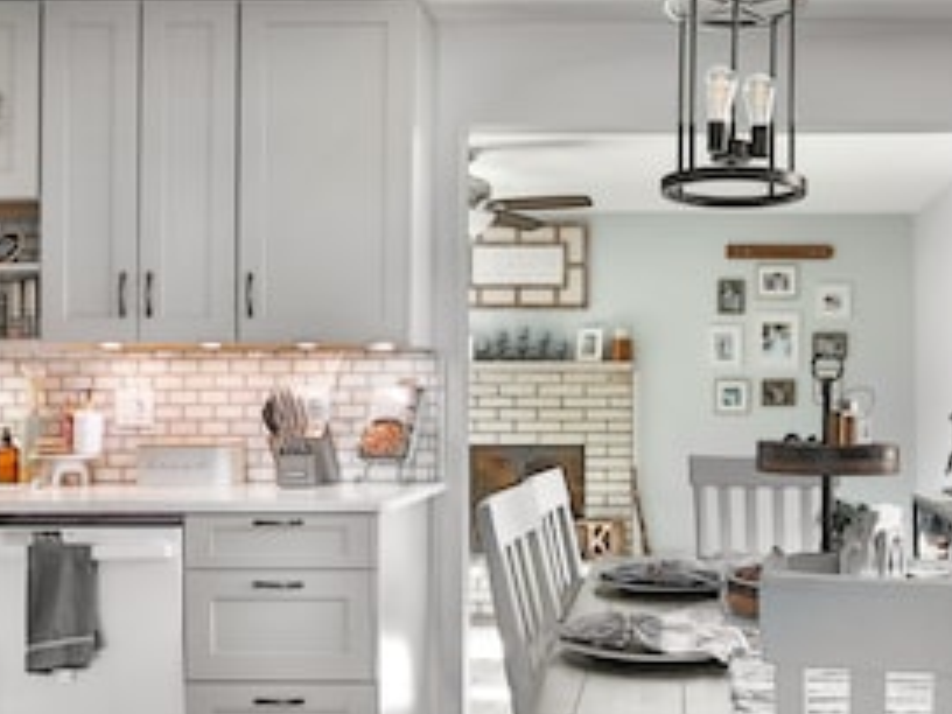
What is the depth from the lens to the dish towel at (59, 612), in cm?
372.3
